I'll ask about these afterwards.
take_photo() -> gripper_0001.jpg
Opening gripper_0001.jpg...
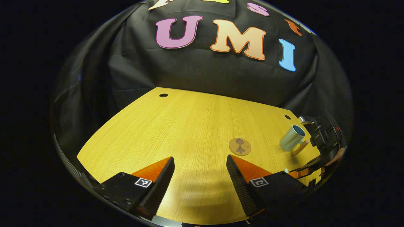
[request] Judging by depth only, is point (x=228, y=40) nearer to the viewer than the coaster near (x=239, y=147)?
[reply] No.
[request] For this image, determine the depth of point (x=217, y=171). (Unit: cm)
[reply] 23.3 centimeters.
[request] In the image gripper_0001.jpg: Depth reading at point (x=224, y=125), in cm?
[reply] 41.5 centimeters.
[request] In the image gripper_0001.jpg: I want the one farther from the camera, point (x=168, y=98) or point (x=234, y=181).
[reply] Point (x=168, y=98).
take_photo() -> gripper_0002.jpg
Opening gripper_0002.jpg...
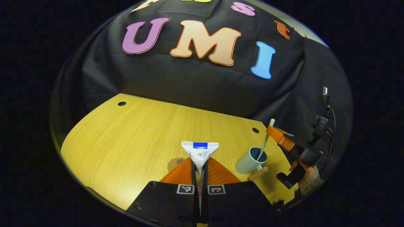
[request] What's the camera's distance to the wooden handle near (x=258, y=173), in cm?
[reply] 22.5 centimeters.
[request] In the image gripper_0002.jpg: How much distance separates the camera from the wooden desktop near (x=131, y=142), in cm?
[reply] 29.4 centimeters.
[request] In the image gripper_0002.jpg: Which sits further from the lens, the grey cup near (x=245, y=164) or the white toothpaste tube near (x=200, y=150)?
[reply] The grey cup.
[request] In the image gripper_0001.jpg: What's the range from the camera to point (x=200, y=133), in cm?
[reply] 35.5 centimeters.
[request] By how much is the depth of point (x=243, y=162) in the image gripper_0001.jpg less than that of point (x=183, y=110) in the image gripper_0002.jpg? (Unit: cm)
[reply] 46.2 centimeters.
